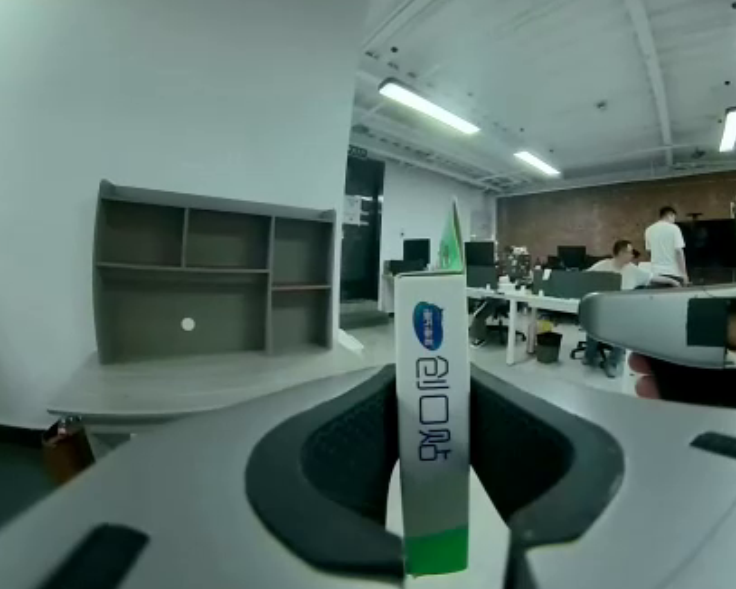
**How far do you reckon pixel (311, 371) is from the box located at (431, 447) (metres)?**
0.94 metres

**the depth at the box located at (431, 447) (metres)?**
0.09 metres

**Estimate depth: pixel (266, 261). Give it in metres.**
1.10 metres

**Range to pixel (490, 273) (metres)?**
2.65 metres

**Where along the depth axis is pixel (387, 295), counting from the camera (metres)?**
4.33 metres

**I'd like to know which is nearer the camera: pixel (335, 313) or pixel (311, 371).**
pixel (311, 371)

